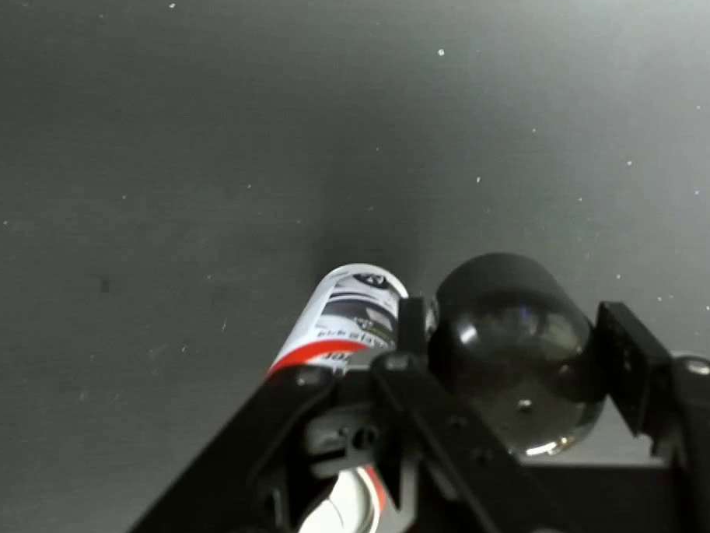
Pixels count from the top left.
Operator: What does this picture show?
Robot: A black gripper is over a dark, speckled surface, with a shiny, rounded black object between its fingers and a white and red printed can beside it.
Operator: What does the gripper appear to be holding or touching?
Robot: It appears to be holding a glossy, rounded black object.
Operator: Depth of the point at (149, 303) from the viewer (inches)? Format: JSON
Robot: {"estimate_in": 12.6}
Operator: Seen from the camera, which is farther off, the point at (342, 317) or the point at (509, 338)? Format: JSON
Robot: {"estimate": "point at (342, 317)"}
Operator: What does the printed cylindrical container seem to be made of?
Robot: It seems to be made of metal.
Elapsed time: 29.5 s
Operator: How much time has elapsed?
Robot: 29.5 seconds
